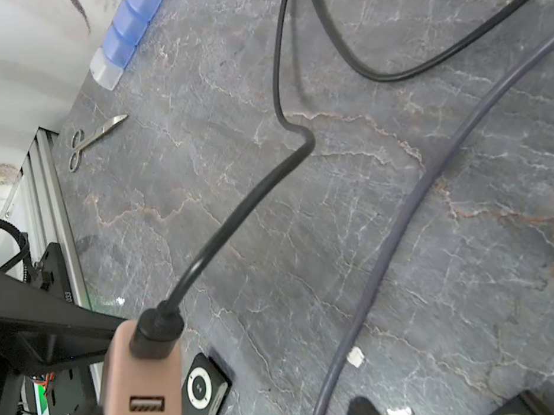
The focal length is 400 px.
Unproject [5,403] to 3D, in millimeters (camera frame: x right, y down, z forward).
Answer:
(-121, 82, 162)

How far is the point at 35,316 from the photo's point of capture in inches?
5.81

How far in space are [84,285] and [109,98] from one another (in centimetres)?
20.0

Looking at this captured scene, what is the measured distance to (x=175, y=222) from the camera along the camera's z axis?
1.025 ft

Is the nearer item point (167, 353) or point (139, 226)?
point (167, 353)

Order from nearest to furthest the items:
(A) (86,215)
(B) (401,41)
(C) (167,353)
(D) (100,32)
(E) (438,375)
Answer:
(C) (167,353), (E) (438,375), (B) (401,41), (A) (86,215), (D) (100,32)

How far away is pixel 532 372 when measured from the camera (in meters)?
0.163

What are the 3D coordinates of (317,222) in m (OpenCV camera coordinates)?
(0.021, 0.008, 0.230)

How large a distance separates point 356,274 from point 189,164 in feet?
0.538

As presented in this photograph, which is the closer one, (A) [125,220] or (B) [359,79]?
(B) [359,79]

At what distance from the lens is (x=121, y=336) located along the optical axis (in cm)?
14.2

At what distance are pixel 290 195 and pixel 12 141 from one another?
0.522 m

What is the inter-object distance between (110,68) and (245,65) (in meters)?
0.209

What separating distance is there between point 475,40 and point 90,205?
379mm

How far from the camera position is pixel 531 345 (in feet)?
0.538

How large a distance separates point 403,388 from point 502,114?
0.385 feet

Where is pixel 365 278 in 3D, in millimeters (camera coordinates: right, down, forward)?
(41, 33, 207)

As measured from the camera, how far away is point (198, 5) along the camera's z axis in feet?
1.142

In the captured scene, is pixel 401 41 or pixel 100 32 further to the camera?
pixel 100 32

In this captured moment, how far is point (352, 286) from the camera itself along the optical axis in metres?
0.211

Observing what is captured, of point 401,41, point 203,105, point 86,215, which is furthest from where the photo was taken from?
point 86,215

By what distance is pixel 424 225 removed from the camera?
19.5cm

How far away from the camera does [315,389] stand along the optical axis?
21.3 cm
